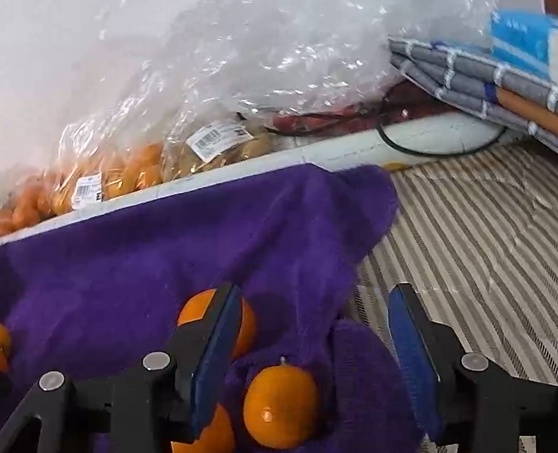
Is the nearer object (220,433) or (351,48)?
(220,433)

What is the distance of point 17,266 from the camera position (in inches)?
11.53

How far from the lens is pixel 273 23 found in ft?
1.047

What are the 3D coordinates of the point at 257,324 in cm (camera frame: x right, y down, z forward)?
(-1.2, 5.2, 19.0)

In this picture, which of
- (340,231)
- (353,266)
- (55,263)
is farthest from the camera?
(55,263)

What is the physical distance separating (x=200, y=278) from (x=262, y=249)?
45 millimetres

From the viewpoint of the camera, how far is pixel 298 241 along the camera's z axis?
219mm

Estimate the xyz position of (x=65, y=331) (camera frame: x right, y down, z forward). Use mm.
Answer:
(-160, 80, 231)

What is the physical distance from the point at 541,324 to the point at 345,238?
117 millimetres

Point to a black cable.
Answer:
[428,154]

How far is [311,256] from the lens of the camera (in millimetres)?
194

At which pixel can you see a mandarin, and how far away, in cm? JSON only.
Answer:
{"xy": [282, 406], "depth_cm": 12.6}

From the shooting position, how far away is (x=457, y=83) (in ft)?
0.755

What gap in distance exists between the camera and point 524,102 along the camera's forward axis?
0.189m

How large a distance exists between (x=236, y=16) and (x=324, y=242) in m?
0.274

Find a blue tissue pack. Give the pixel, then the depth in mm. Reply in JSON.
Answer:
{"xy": [557, 51], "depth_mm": 198}

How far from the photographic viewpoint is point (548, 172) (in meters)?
0.218

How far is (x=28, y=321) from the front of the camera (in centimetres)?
25.2

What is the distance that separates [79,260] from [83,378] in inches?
4.79

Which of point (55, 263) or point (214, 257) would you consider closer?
point (214, 257)
